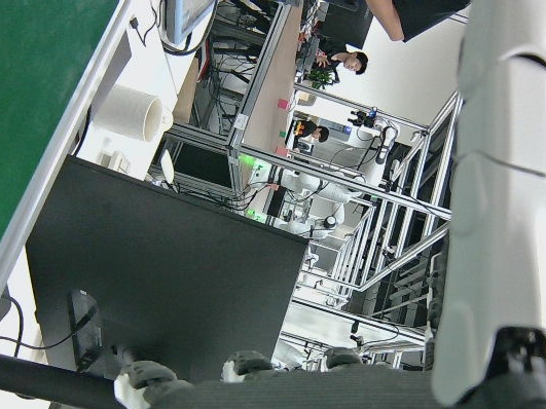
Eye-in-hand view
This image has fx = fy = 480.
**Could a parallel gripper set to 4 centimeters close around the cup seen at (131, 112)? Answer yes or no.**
No.

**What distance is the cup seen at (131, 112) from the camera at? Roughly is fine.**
Maybe 81 centimeters.

